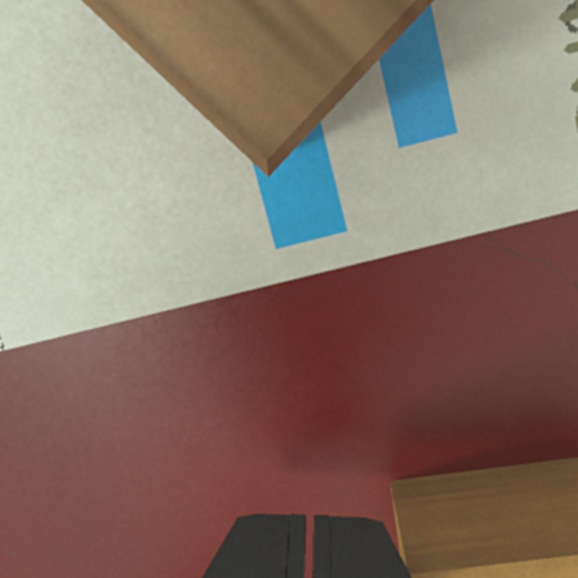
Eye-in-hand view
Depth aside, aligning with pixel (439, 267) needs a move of 2.0 centimeters to the right and 3.6 centimeters up.
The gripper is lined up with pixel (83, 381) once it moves 3.7 centimeters to the left and 1.7 centimeters up.
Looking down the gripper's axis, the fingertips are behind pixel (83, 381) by 1.4 centimeters.
